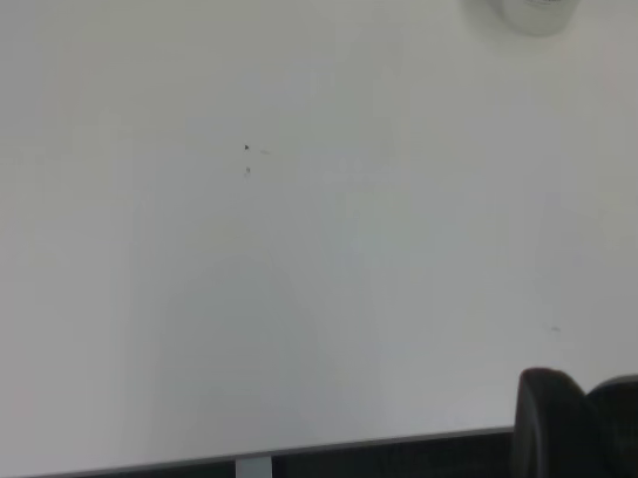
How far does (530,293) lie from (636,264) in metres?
0.082

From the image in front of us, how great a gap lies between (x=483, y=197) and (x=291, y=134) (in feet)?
0.530

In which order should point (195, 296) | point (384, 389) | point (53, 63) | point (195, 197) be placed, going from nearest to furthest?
1. point (384, 389)
2. point (195, 296)
3. point (195, 197)
4. point (53, 63)

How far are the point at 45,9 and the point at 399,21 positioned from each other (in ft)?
1.019

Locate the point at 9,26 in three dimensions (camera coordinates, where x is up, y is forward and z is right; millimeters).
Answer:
(185, 645, -268)

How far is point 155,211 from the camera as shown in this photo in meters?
0.557

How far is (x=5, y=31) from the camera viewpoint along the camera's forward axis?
0.642 m

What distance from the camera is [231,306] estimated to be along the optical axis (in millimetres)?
519

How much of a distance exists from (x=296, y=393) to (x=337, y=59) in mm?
289

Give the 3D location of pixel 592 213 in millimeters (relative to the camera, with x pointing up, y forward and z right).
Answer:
(19, 539, 207)

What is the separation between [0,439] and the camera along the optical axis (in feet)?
1.587

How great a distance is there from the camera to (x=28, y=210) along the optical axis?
56.2cm

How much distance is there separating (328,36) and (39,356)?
0.348m

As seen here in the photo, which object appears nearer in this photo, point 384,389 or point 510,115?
point 384,389

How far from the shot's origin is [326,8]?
2.100 feet

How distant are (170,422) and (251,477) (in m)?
0.849

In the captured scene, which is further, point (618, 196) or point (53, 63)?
point (53, 63)

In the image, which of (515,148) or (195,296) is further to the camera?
(515,148)

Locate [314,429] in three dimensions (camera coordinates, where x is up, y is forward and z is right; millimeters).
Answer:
(-127, 477, -3)

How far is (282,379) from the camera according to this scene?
0.493 m

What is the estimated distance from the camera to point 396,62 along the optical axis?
611 mm

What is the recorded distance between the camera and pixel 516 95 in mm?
591

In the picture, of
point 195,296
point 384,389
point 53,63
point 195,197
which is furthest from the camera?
point 53,63
